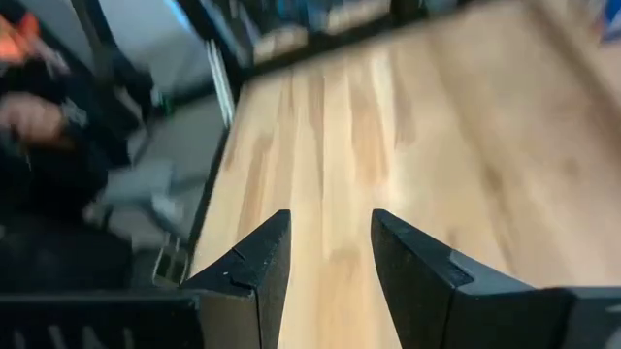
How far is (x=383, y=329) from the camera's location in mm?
281

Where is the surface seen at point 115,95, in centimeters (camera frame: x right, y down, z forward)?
(-42.9, -17.1, 70.2)

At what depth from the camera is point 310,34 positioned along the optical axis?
606 mm

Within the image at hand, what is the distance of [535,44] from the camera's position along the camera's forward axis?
42.1 cm

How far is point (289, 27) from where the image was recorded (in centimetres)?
60.2

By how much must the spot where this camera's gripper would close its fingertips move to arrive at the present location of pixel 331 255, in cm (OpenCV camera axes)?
(1.4, 7.2, 23.9)

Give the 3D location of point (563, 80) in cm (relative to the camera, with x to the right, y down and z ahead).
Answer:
(29.8, -10.7, 36.7)

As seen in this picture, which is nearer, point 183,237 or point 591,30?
point 591,30

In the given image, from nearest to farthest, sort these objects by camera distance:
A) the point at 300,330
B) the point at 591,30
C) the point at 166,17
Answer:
the point at 300,330
the point at 591,30
the point at 166,17

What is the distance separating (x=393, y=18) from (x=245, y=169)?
0.383 m

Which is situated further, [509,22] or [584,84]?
[509,22]

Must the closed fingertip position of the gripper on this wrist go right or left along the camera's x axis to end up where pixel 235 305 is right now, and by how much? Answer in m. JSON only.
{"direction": "left", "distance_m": 0.021}

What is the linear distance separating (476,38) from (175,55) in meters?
3.520

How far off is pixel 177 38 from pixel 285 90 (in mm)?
3746

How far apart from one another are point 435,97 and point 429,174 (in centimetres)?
13.3

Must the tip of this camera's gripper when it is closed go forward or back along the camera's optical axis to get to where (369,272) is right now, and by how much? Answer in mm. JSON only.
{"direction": "forward", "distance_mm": 209}

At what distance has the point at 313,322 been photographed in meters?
0.310

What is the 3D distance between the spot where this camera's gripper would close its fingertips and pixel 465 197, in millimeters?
266

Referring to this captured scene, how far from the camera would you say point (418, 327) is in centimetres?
7.3

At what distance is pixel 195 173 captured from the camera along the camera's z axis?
0.561 meters

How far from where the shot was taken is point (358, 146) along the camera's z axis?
1.425ft

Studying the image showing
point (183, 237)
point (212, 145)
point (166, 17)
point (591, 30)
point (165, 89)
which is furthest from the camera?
point (166, 17)

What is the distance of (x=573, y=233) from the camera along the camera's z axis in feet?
0.878

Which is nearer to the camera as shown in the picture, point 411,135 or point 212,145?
point 411,135

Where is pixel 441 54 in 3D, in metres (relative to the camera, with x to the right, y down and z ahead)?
(0.204, -0.182, 0.487)

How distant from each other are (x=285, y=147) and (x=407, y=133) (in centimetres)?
18.4

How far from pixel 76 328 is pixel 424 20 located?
0.644 metres
